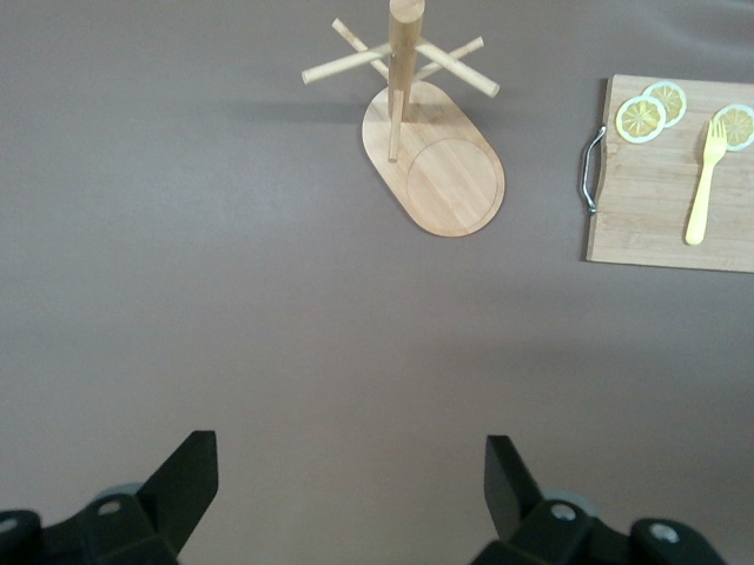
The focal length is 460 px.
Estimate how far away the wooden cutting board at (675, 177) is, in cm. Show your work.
Actual span ≈ 23.8 cm
Edge pixels: (669, 266), (683, 80)
Span in pixels = √((683 - 669)² + (266 - 80)²) = 187 px
Distance = focal length × actual span / span in pixels = 460 × 23.8 / 187 = 58.5 cm
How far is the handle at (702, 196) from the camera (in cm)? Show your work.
Actual span ≈ 10.3 cm
Edge pixels: (693, 245), (709, 165)
Span in pixels = √((709 - 693)² + (245 - 165)²) = 82 px
Distance = focal length × actual span / span in pixels = 460 × 10.3 / 82 = 57.8 cm
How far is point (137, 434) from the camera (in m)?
0.654
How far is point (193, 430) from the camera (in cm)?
65.2
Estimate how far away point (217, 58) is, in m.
0.592
